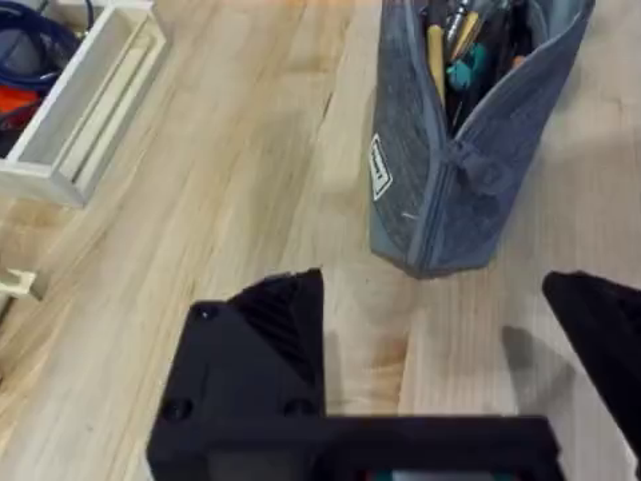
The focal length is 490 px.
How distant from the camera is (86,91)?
399 millimetres

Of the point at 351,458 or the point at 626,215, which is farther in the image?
the point at 626,215

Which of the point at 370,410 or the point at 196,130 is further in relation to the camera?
the point at 196,130

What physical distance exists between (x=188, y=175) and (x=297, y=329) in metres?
0.251

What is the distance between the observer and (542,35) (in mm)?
330

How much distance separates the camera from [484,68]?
13.23 inches

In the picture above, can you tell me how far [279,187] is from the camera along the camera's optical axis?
35.5cm

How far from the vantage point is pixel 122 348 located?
0.314 m

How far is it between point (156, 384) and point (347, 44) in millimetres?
305

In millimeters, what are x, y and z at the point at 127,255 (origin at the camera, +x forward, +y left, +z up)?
(347, 137, -11)

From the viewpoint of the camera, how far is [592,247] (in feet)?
0.978

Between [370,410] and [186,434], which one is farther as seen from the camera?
[370,410]

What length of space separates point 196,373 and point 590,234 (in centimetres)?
26.9

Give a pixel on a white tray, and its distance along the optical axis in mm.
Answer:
(60, 112), 380 mm

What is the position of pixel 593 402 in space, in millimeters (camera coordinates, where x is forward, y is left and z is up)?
(257, -146, -87)

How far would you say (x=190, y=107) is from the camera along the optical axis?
0.407m

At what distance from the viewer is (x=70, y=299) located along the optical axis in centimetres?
33.7

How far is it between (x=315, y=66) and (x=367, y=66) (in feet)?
0.143
